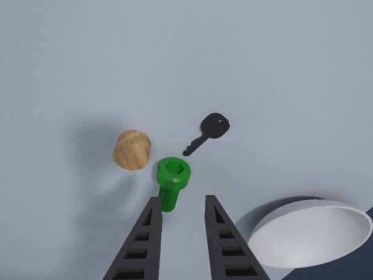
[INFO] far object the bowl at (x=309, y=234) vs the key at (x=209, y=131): bowl
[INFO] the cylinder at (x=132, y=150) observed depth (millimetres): 180
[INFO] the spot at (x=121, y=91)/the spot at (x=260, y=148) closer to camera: spot at (x=121, y=91)
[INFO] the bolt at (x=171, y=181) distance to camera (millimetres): 189
